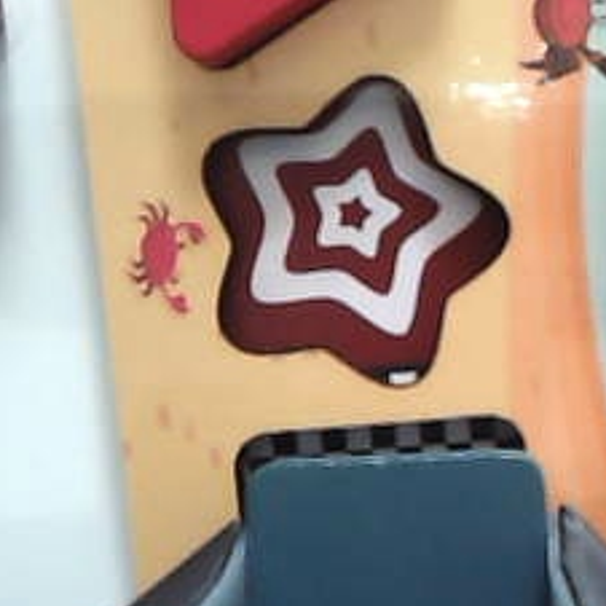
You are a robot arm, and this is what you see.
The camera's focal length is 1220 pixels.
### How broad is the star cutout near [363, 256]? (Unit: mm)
My estimate is 31 mm.

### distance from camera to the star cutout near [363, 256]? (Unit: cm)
The camera is 13.5 cm from the star cutout near [363, 256].

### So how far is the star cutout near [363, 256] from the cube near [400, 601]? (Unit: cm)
roughly 3.8 cm

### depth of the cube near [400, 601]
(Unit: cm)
It's roughly 12.0 cm from the lens.

